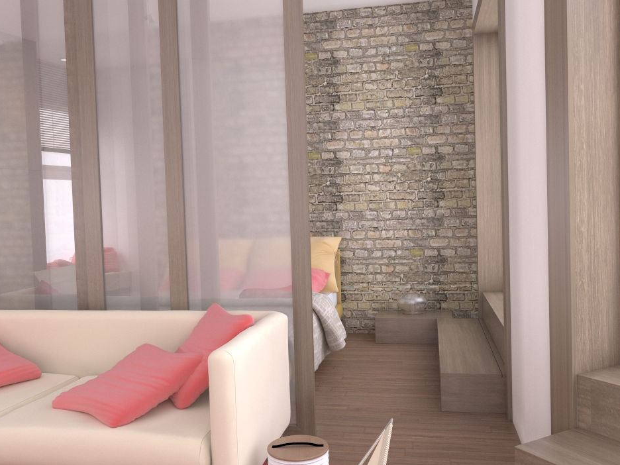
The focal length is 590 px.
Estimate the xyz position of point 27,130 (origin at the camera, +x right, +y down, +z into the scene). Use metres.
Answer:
(-1.69, -0.61, 3.52)

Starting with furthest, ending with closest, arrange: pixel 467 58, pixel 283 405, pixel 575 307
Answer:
pixel 467 58 > pixel 283 405 > pixel 575 307

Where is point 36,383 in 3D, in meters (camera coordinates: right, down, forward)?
(-1.37, 0.75, 2.94)

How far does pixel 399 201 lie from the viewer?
5.80 m

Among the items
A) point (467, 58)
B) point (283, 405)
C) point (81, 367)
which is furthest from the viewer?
point (467, 58)

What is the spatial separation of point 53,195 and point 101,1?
1.15 m

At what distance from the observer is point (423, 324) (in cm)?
537

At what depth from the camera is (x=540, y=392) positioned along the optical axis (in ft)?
9.26

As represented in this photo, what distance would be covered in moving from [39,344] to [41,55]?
1686 mm

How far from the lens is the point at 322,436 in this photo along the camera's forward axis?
3.26 meters

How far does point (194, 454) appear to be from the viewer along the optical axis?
84.3 inches

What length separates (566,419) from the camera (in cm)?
266

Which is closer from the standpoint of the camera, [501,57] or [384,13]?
[501,57]

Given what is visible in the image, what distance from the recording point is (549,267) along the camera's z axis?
271 cm

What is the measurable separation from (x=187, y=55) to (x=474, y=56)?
2962 mm

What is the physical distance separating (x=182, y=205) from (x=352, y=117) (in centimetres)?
303

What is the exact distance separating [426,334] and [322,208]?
1.62m

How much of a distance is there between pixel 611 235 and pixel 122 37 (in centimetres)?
277

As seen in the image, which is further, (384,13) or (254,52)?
(384,13)

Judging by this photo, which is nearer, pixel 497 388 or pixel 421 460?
pixel 421 460

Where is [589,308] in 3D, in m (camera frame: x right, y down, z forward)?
(1.28, 0.35, 2.67)

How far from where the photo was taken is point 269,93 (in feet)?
10.2

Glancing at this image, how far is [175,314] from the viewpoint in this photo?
9.92ft
